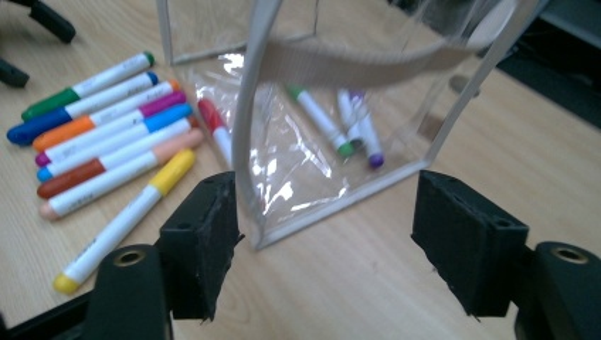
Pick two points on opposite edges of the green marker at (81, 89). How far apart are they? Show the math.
Real size ≈ 13.2 cm
Opposite edges: (22, 118), (152, 56)
Size in pixels = √((152 - 22)² + (118 - 56)²) = 144 px
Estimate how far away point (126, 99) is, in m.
0.293
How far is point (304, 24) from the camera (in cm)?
44.1
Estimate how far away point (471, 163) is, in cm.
33.5
